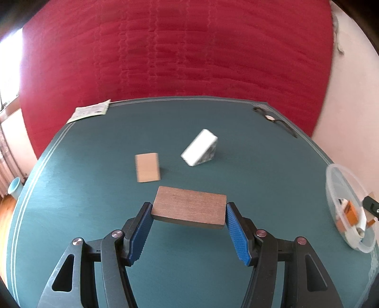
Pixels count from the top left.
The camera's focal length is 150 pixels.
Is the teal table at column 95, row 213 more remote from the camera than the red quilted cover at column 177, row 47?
no
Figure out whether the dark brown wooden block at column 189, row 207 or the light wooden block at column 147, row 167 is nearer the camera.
dark brown wooden block
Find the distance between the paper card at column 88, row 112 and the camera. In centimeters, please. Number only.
35.7
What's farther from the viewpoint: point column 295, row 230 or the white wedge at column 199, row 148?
white wedge at column 199, row 148
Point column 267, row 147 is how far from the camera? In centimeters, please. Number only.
28.6
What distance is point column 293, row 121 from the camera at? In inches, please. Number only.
24.9
